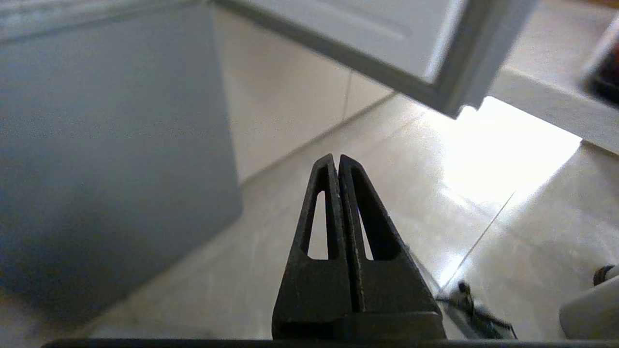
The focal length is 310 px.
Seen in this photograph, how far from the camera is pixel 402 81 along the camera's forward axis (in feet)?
1.268

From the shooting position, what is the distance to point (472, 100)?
36.2 centimetres

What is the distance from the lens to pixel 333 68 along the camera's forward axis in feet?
3.947

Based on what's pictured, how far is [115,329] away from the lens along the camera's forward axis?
91.4 centimetres

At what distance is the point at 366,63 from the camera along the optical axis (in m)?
0.406

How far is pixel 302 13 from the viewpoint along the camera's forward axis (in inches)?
16.69

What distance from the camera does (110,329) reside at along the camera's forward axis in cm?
91.2
